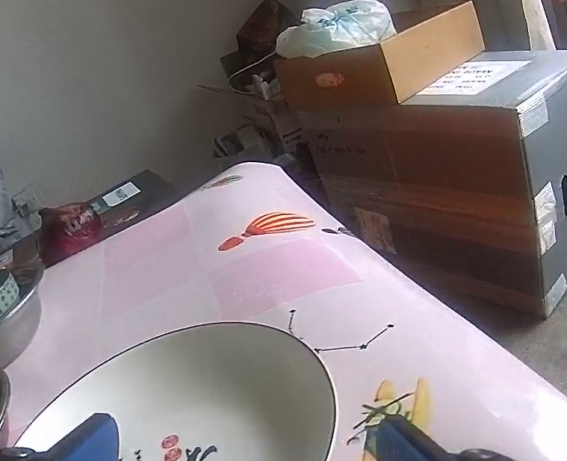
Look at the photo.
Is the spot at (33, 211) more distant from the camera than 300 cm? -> No
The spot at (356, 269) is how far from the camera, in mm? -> 397
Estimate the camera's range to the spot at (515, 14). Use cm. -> 123.8
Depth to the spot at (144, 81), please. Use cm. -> 192.3
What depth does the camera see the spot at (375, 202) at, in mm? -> 1182
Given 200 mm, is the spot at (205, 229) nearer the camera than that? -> No
